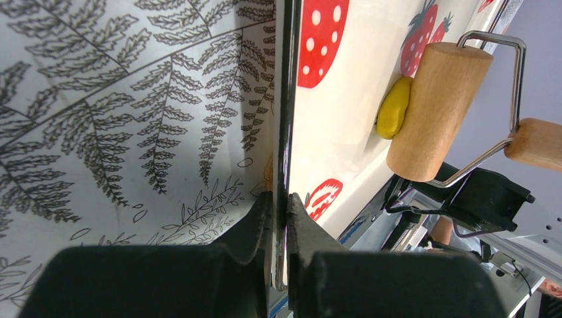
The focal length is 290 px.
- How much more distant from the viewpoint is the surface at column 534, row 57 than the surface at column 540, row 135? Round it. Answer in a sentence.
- How much farther the surface at column 534, row 57 is than the surface at column 540, row 135 from the camera: 37 centimetres.
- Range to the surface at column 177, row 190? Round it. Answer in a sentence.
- The range from the camera to the surface at column 177, row 190 is 10 centimetres.
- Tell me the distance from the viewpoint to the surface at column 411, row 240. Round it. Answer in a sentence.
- Along the camera's viewing axis, the surface at column 411, row 240 is 99 centimetres out.
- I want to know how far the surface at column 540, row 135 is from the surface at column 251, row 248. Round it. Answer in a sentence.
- The distance separating the surface at column 540, row 135 and the surface at column 251, row 248 is roughly 21 centimetres.
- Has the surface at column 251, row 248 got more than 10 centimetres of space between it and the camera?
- nope
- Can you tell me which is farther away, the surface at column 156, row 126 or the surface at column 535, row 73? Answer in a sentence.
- In this photo, of the surface at column 156, row 126 and the surface at column 535, row 73, the more distant one is the surface at column 535, row 73.
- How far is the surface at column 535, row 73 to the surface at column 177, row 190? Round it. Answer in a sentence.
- The 3D distance between the surface at column 535, row 73 and the surface at column 177, row 190 comes to 74 centimetres.
